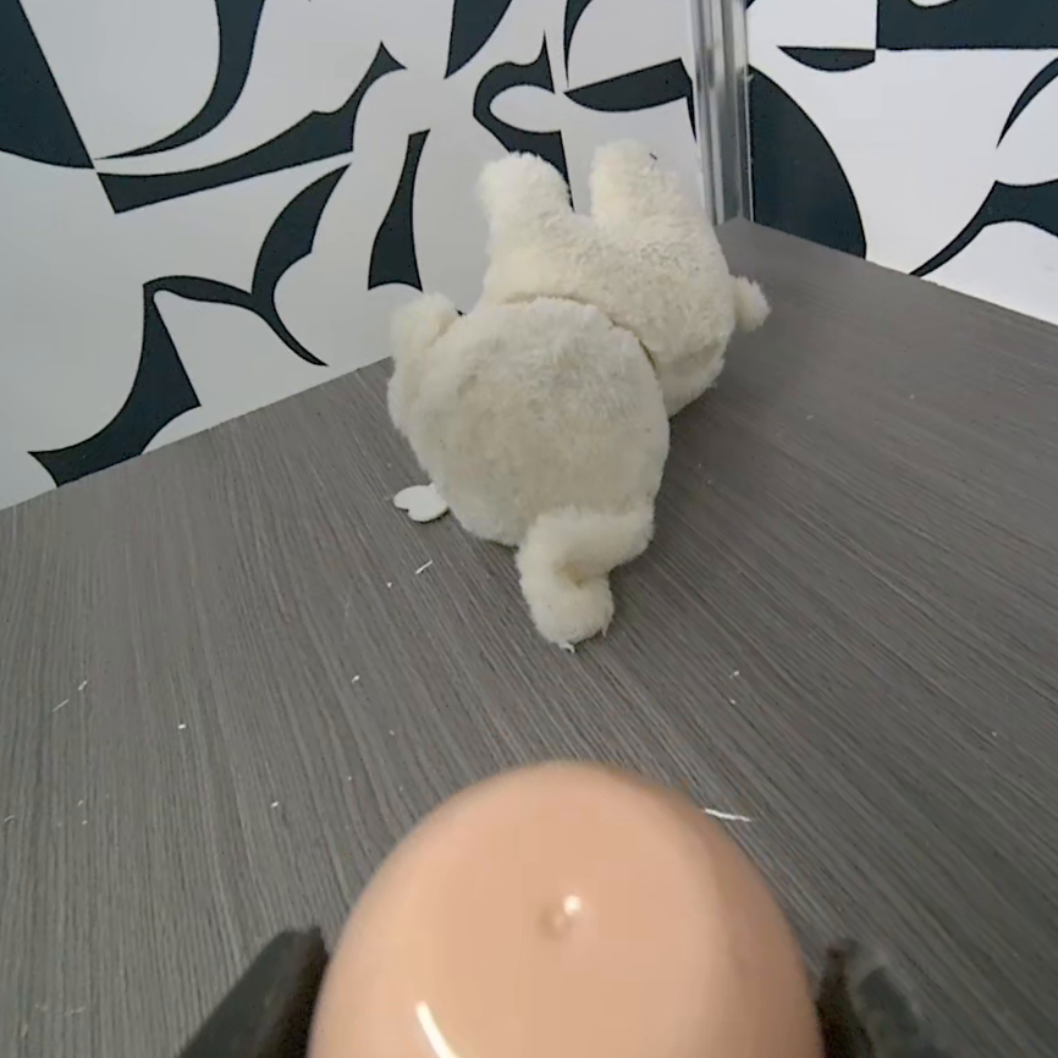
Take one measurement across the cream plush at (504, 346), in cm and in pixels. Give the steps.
True size ≈ 12.5 cm
Opposite edges: (413, 300), (667, 430)
Size in the image = √((667 − 413)² + (430 − 300)²) = 285 px
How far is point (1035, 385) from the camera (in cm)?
42.4
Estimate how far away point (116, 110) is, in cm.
52.4
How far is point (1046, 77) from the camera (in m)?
0.461
